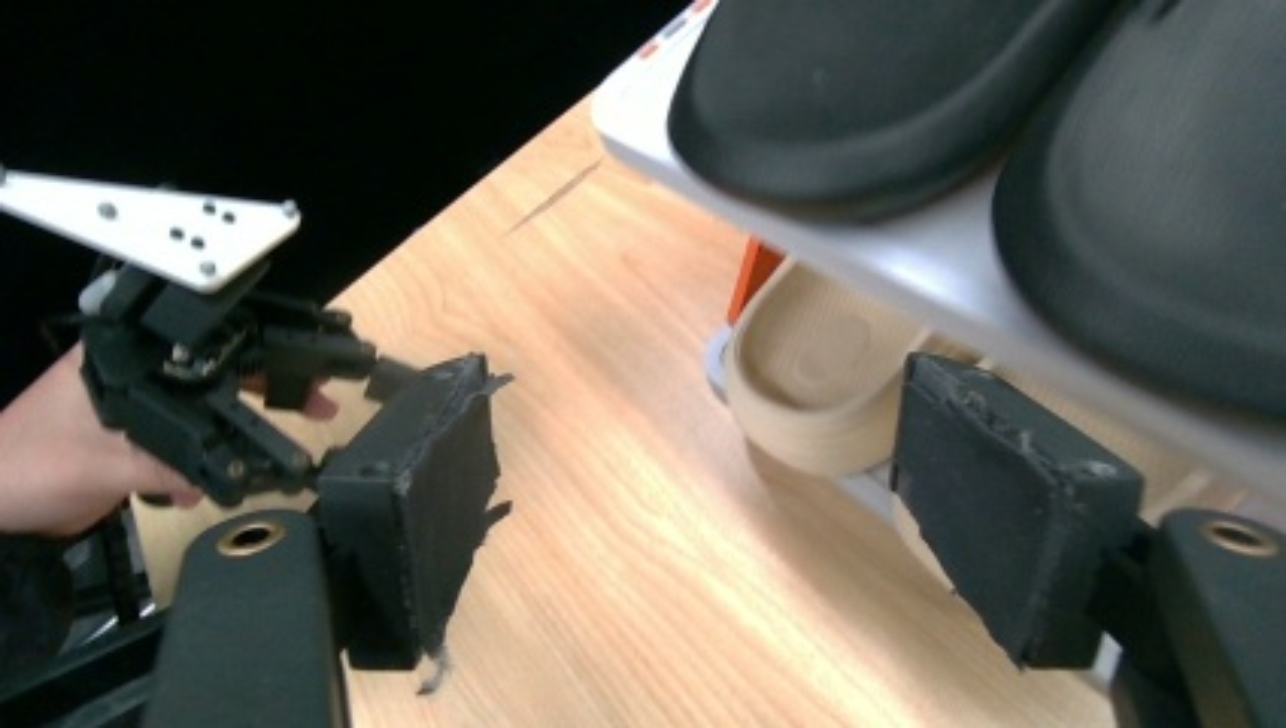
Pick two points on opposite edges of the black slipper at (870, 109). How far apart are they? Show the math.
Physical size ≈ 9.4 cm
Edge pixels: (671, 109), (1029, 109)
Size in pixels = 1029 − 671 = 358 px
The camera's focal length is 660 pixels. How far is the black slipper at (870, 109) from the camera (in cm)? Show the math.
Depth = focal length × physical size / size in pixels = 660 × 9.4 / 358 = 17.3 cm
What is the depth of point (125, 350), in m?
0.248
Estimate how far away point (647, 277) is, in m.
0.404
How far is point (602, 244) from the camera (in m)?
0.431
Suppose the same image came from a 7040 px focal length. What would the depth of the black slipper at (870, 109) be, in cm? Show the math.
Depth = focal length × physical size / size in pixels = 7040 × 9.4 / 358 = 184.8 cm
